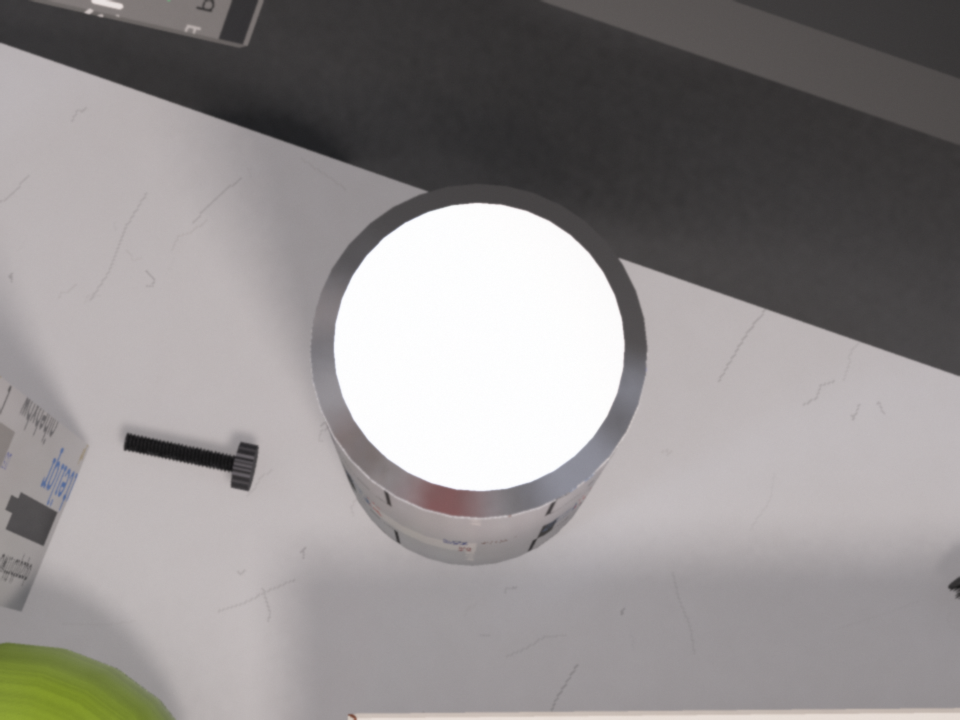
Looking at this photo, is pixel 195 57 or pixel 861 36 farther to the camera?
pixel 861 36

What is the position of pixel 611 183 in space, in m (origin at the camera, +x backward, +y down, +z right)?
(-0.486, -0.032, 0.024)

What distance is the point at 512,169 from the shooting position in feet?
1.654

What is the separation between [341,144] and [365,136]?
0.017 metres

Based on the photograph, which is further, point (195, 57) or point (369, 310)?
point (195, 57)

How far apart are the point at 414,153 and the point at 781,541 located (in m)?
0.110

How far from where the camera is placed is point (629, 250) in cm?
54.1

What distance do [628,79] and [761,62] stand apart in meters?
0.032

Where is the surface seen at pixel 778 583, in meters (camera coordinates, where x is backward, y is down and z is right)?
(-0.544, 0.046, 0.061)

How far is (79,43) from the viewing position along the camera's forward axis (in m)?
0.529

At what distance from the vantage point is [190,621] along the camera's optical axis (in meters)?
0.542

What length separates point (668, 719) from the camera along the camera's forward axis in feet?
1.515

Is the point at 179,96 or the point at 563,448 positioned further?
the point at 179,96

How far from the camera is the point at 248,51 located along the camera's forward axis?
1.587 feet

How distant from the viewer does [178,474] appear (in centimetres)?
54.6

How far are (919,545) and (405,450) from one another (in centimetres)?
16.9

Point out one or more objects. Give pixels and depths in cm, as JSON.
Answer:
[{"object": "bolt", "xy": [201, 457], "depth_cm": 54.0}]

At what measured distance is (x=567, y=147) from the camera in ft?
1.544
